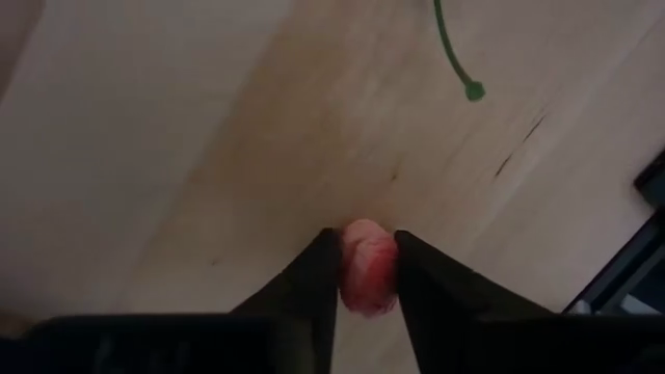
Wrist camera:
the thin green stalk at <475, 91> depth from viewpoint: 9.6 cm
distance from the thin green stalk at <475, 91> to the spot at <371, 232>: 5.0 cm
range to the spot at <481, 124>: 10.0 cm
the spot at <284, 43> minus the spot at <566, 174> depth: -2.6 cm
